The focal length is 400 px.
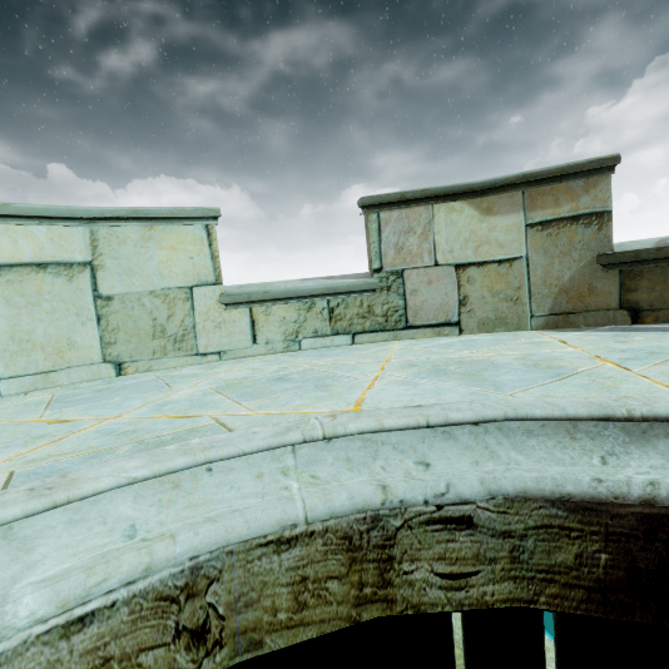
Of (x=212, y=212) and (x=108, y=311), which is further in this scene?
(x=212, y=212)

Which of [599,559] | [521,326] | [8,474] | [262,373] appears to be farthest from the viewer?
[521,326]

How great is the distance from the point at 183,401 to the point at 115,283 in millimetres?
1809

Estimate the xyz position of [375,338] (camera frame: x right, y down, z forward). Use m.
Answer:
(0.41, 0.05, 4.07)

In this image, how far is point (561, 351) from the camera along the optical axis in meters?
2.57

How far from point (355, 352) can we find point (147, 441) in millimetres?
2148

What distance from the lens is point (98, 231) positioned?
11.1ft

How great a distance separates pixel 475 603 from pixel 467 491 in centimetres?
42

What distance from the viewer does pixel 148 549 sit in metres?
1.05

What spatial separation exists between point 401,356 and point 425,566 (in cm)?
182

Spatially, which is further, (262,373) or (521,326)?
(521,326)

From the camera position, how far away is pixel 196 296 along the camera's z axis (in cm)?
373

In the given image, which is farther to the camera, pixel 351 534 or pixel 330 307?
pixel 330 307

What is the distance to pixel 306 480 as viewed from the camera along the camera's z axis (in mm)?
1283

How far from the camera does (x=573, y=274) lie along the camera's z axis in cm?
360

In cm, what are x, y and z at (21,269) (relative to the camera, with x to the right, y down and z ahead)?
(-241, -49, 309)

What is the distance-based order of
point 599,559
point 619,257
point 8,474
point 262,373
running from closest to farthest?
point 599,559
point 8,474
point 262,373
point 619,257

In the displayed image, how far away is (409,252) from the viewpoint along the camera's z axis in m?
3.95

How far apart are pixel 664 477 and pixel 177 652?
57.9 inches

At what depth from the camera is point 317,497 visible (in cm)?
123

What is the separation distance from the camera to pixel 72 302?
329cm

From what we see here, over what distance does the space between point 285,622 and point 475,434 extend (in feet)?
2.81

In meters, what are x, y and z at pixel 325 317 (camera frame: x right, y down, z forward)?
(-0.10, -0.17, 4.02)
